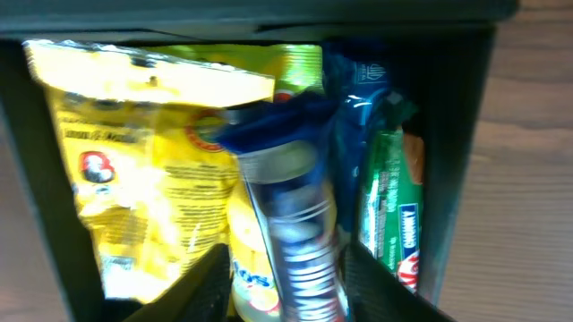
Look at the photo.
1. Looking at the image, how far left or right of the fingertips is the yellow packet at (x=132, y=97)? Give it in centimetres.
Approximately 7.9 centimeters to the left.
2. Along the approach direction, how far must the gripper still advance to reach the yellow packet at (x=132, y=97)? Give it in centimetres.
The yellow packet at (x=132, y=97): 7.8 centimeters.
